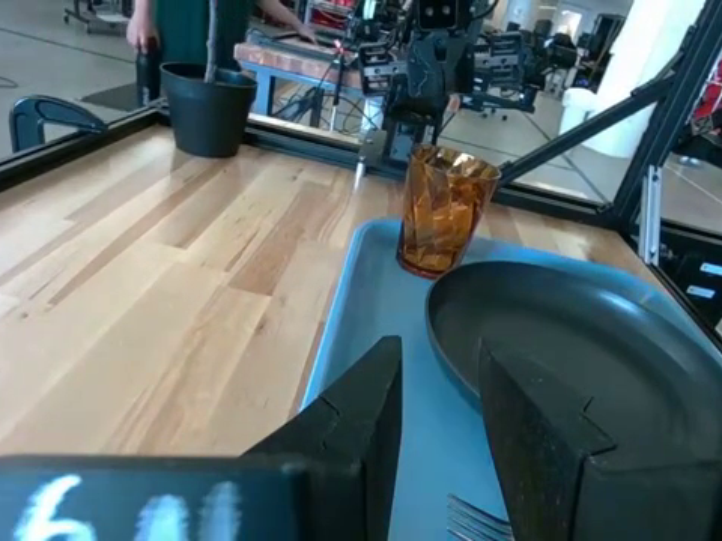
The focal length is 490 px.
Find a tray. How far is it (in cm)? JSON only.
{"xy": [447, 468], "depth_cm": 29.7}
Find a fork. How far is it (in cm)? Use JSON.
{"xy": [467, 516], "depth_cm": 26.9}
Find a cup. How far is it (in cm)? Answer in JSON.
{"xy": [450, 179], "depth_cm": 44.7}
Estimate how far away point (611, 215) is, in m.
0.747
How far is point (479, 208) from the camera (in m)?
0.465
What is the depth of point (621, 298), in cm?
47.4
